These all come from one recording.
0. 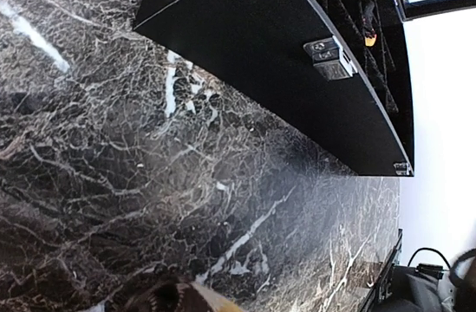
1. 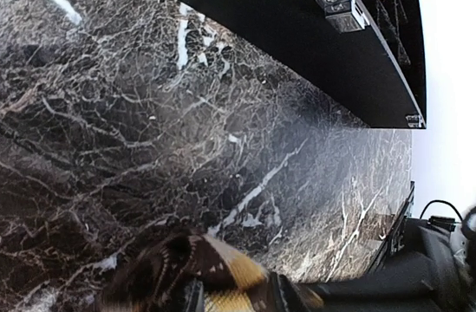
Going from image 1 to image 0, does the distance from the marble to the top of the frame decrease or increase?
Increase.
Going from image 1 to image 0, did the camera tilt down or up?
Up.
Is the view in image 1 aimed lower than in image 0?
Yes.
